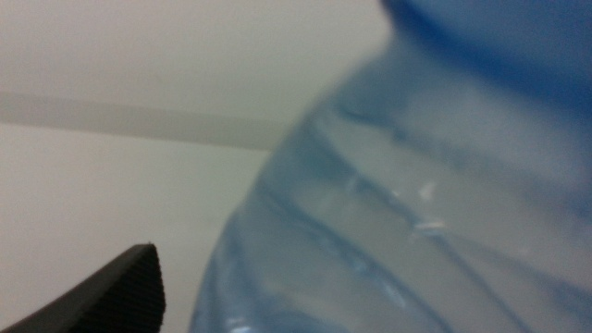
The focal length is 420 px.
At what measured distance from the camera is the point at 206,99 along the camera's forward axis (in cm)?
31.7

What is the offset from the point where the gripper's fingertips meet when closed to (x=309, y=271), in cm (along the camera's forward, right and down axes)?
(8.6, 0.3, 1.8)

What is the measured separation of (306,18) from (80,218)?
18.8cm

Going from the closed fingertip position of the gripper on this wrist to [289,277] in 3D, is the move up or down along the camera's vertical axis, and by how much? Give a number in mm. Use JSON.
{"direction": "down", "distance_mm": 19}

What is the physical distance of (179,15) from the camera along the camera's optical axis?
10.79 inches

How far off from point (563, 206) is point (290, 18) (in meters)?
0.216

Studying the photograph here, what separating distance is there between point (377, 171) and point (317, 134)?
0.167ft

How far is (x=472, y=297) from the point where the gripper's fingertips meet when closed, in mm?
41

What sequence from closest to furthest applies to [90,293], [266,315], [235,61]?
[90,293], [266,315], [235,61]

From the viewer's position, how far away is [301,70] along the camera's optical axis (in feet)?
1.015

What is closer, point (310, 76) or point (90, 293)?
point (90, 293)

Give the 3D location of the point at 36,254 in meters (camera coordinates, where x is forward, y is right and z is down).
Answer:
(0.180, -0.108, 0.037)

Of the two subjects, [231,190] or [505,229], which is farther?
[505,229]

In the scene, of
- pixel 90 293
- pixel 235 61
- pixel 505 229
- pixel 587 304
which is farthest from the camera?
pixel 235 61

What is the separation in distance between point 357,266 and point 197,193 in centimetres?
9.2

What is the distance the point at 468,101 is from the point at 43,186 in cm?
28.5

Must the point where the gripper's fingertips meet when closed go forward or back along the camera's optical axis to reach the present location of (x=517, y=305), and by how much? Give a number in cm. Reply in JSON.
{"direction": "back", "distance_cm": 3.4}

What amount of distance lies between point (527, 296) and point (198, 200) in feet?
0.541

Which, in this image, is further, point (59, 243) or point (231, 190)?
point (231, 190)

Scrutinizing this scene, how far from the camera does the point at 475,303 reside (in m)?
0.106

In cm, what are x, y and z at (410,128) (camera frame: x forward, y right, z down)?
(30.9, 8.9, -3.0)

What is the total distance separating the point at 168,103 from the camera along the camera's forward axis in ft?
1.038

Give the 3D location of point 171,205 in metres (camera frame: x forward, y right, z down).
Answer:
(0.213, -0.060, 0.019)

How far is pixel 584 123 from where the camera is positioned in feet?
1.002

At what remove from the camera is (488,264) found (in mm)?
98

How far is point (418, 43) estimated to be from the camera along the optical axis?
30.5 centimetres

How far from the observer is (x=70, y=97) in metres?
0.302
